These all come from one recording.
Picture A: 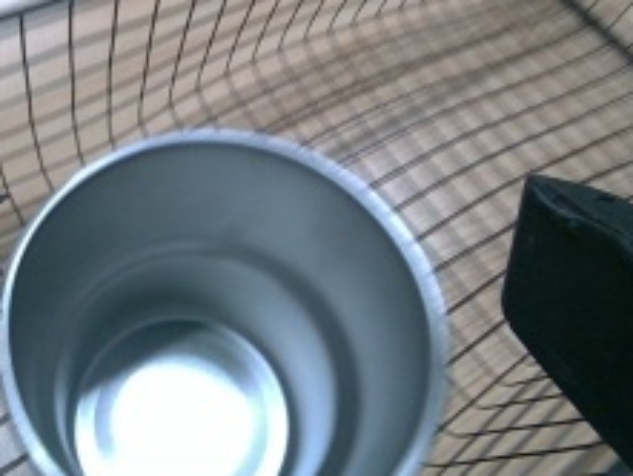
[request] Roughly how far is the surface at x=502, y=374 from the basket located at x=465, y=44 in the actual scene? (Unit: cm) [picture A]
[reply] 15.0 centimetres.
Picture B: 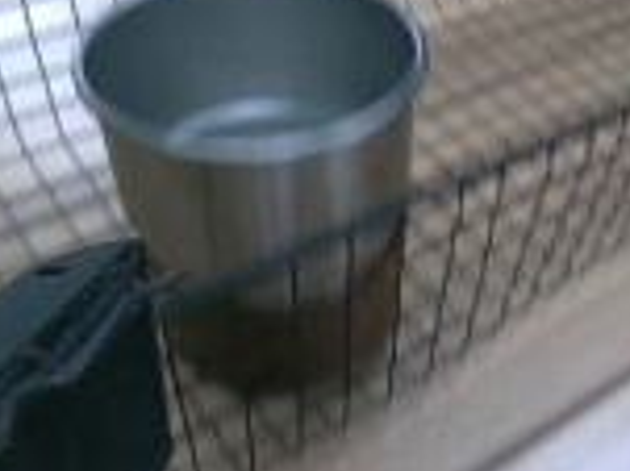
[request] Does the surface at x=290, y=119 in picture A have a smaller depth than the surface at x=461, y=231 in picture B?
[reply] Yes.
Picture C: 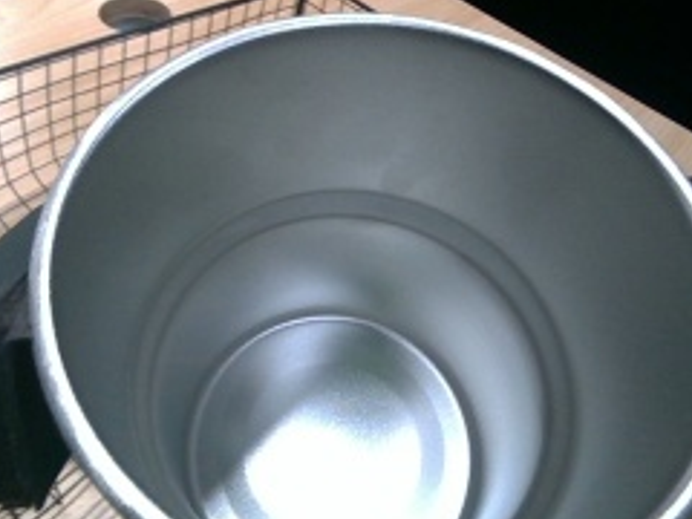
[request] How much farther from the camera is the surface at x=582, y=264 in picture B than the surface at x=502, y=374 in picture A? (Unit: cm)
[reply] 6.2 centimetres.
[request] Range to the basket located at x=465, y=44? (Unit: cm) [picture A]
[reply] 29.0 centimetres.
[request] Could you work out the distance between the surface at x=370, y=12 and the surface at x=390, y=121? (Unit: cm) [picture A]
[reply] 6.2 centimetres.
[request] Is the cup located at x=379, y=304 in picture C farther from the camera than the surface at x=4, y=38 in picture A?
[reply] No.
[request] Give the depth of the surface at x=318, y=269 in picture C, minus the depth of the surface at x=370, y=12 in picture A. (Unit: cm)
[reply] -17.1 centimetres.
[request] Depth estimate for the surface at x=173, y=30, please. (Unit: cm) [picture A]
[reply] 24.8 centimetres.
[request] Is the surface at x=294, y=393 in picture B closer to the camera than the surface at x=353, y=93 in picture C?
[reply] No.
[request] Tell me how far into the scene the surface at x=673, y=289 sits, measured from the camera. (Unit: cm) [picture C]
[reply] 8.0 centimetres.
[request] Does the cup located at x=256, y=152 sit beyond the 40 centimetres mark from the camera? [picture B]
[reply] No.
